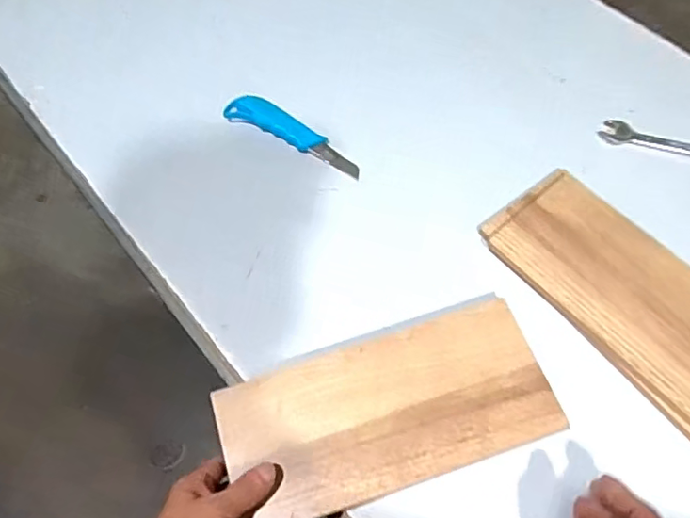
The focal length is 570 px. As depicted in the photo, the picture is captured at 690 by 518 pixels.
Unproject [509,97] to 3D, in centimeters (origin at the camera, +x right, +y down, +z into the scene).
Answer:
(22.2, -21.8, 76.5)

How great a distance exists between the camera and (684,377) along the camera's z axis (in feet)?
1.742

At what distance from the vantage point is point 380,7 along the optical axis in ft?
2.727

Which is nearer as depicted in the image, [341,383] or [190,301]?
[341,383]

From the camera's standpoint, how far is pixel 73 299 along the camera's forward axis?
1711mm

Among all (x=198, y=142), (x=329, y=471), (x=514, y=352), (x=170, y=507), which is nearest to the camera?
(x=170, y=507)

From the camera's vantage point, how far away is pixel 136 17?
804 millimetres

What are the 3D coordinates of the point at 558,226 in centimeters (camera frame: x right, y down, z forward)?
(22.7, -3.5, 60.8)

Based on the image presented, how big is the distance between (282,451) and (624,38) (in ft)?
2.177

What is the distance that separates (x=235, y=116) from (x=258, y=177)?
0.313 ft

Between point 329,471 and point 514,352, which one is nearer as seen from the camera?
point 329,471

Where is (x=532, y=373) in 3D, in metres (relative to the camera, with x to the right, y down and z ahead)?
(0.174, 0.106, 0.534)

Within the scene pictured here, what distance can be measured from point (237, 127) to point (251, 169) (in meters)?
0.066

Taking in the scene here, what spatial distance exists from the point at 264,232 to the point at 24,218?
1352 mm

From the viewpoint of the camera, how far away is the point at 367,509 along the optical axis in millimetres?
511

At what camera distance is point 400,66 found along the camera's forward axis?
31.43 inches

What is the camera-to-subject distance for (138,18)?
2.637 ft

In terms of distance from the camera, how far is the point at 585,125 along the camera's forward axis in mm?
710

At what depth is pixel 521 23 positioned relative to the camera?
2.593ft

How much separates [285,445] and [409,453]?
11.0 cm

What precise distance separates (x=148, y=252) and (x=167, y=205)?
60mm

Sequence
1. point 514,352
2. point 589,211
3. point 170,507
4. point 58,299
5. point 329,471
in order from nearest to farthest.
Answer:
point 170,507 → point 329,471 → point 514,352 → point 589,211 → point 58,299

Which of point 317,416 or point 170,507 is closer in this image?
point 170,507
